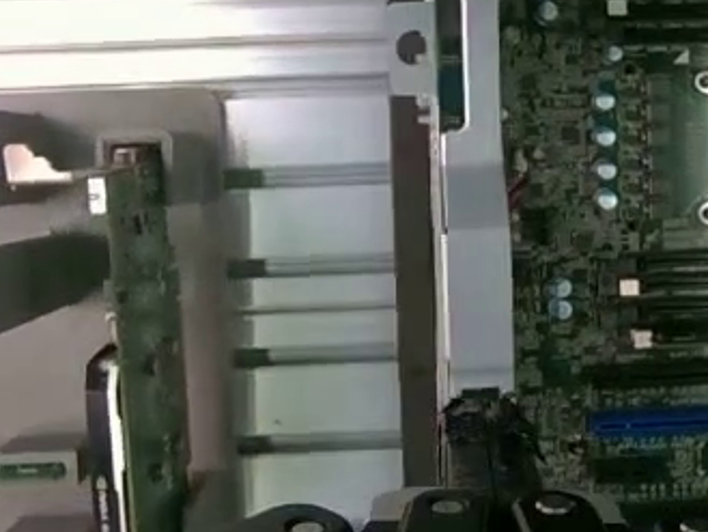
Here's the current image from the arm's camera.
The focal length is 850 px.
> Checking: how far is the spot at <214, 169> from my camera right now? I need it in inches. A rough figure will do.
15 inches
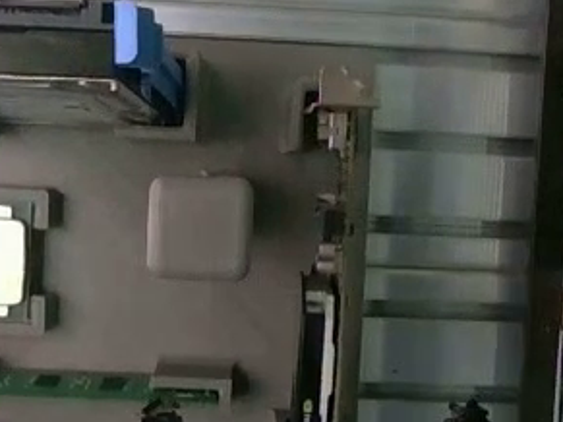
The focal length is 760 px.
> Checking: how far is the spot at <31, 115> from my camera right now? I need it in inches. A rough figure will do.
11 inches
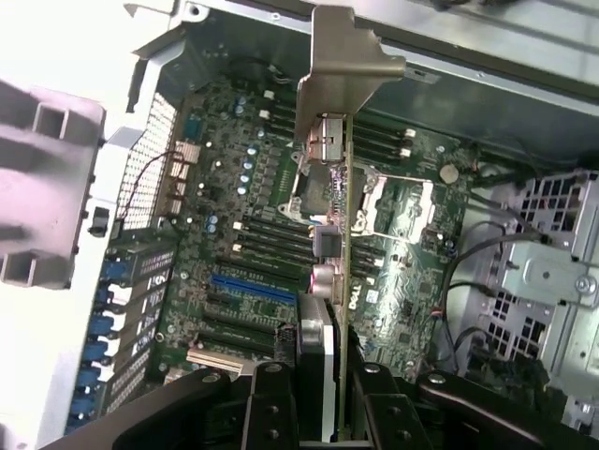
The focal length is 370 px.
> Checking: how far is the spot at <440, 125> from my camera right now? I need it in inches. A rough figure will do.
14 inches
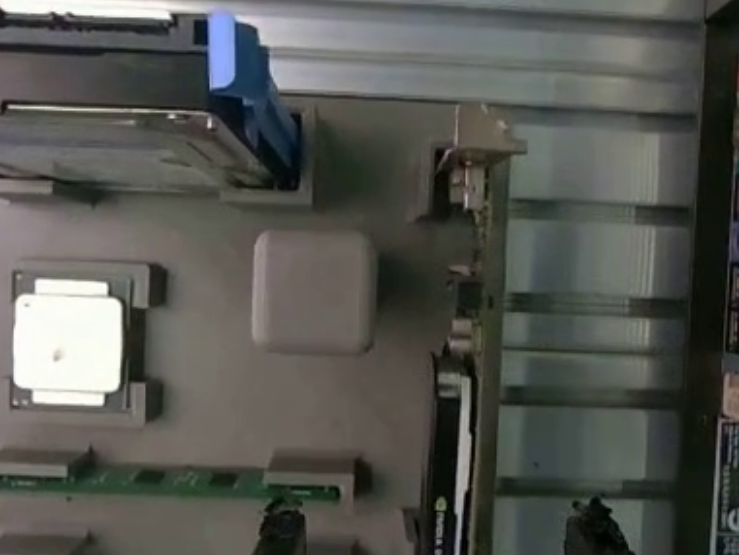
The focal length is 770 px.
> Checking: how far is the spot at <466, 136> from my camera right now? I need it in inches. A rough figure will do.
8 inches
